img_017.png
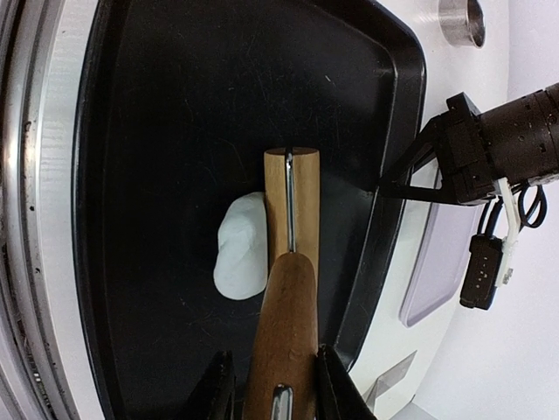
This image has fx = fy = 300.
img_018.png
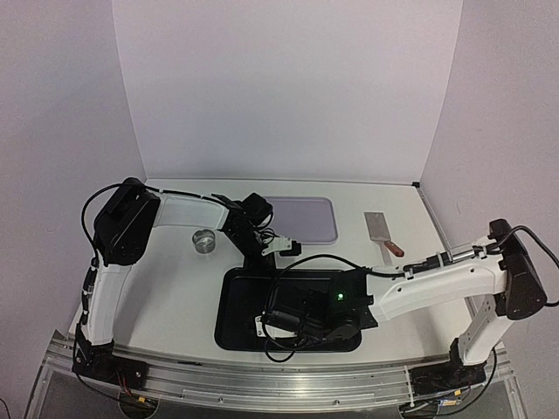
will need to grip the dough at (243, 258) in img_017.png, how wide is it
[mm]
27 mm.
